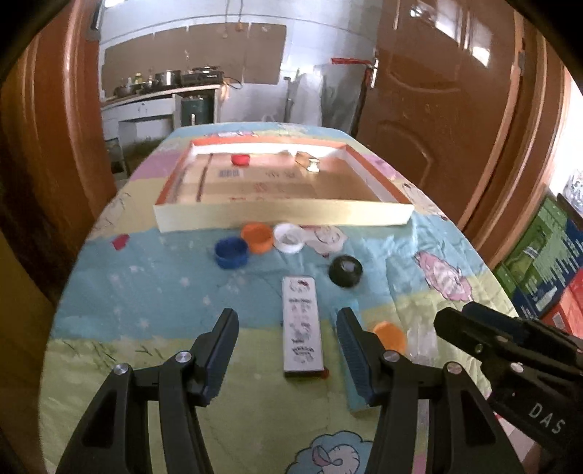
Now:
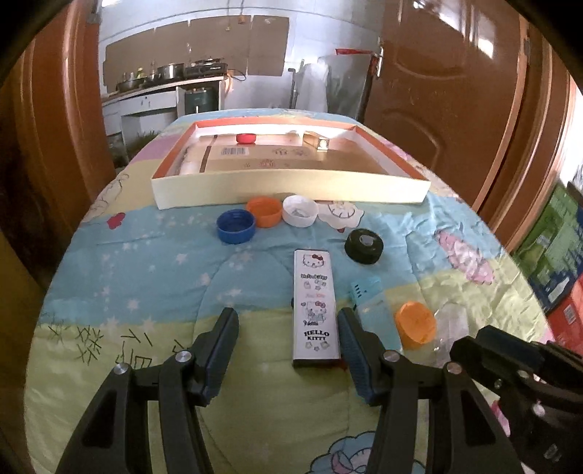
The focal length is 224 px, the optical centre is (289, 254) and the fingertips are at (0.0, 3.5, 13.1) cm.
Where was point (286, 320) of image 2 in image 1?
[277, 337]
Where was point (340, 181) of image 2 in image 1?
[327, 208]
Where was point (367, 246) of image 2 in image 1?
[348, 272]
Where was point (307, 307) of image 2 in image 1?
[294, 327]
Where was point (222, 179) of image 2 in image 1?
[218, 208]
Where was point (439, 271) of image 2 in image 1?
[416, 292]
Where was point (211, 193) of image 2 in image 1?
[208, 219]
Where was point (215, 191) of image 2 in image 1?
[212, 218]
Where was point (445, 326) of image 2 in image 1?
[415, 343]
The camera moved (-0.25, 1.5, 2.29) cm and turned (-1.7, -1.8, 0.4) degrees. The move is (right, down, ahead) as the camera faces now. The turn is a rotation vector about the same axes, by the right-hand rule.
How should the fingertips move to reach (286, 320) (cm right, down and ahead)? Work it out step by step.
Match in image 1: (277, 337)
Lens distortion: small
Corrected for the turn = (277, 337) rotated by (1.7, 1.8, -0.4) degrees = (285, 329)
Parallax in y = 329 - 320 = 9 px, too small to triangulate
Depth by eye ≈ 12.6 cm
Right of the camera = (x - centre x) · depth / focal length = (286 - 289) · 12.6 / 224 = -0.2 cm
Down from the camera = (y - centre y) · depth / focal length = (320 - 254) · 12.6 / 224 = 3.7 cm
From the fingertips = (right, down, depth) - fingertips = (-0.2, 3.7, 12.6) - (0.0, 3.5, 13.1) = (-0.2, 0.2, -0.5) cm
Would the fingertips close on that exact spot? yes
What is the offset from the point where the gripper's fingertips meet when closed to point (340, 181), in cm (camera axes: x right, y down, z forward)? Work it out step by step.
Match in image 1: (327, 208)
Lens distortion: too large to triangulate
Depth by eye ≈ 20.0 cm
Right of the camera ≈ 4.8 cm
Down from the camera ≈ -7.0 cm
From the fingertips = (right, down, depth) - fingertips = (4.8, -7.0, 20.0) - (0.0, 3.5, 13.1) = (4.8, -10.5, 6.9) cm
Would the fingertips close on that exact spot? no
